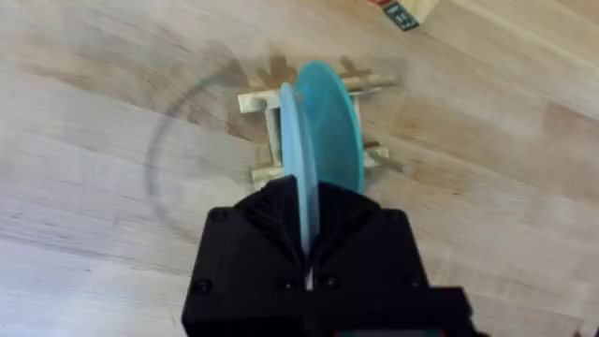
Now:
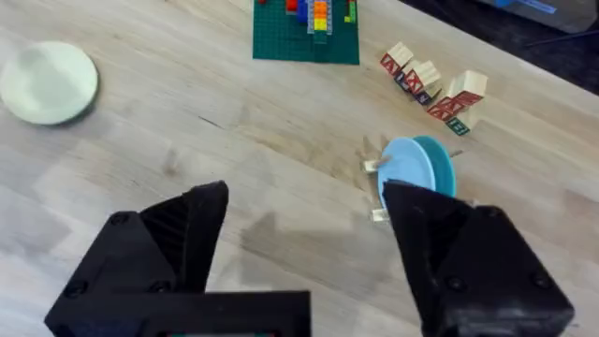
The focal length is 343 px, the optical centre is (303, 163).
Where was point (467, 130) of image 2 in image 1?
[415, 24]
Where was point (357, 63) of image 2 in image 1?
out of view
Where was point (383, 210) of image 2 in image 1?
[275, 170]
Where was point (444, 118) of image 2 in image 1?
[379, 2]
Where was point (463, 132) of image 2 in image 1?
[410, 27]
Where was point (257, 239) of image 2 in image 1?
[83, 234]
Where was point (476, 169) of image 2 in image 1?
[425, 86]
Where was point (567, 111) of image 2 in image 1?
out of view
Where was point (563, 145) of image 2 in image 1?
[562, 32]
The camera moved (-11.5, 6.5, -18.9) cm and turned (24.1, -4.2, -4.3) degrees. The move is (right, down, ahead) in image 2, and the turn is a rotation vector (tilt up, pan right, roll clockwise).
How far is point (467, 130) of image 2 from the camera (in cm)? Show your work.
In image 1: (415, 24)
Lens distortion: small
Corrected for the turn = (415, 24) rotated by (-24.1, 4.2, 4.3) degrees = (439, 183)
Shift in y = 183 - 130 = 53 px
Pixels from centre = 183 - 163 = 20 px
Depth = (focal length * move down - pixels from centre * move ahead) / shift = (343 * 6.5 - 20 * (-18.9)) / 53 = (2229.5 - (-378)) / 53 = 2607.5 / 53 = 49.2 cm
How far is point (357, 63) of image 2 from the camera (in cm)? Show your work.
In image 1: out of view, so can't triangulate
Depth by eye ~ 51.7 cm
